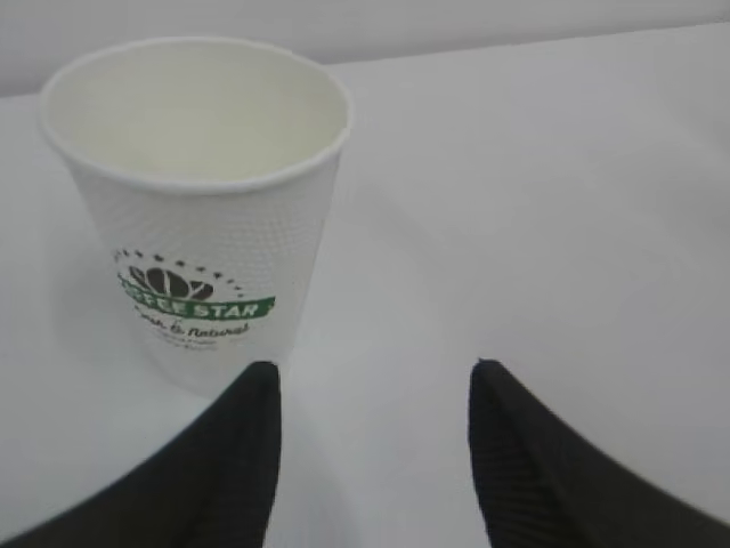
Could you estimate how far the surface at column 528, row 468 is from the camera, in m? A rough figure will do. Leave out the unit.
0.08
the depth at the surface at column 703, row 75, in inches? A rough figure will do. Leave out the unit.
23
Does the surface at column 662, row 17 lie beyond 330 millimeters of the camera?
Yes.
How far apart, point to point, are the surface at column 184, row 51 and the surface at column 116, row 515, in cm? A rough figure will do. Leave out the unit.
19
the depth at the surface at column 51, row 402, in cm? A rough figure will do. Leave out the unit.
24
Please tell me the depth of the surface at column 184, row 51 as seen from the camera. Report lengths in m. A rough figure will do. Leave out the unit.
0.21
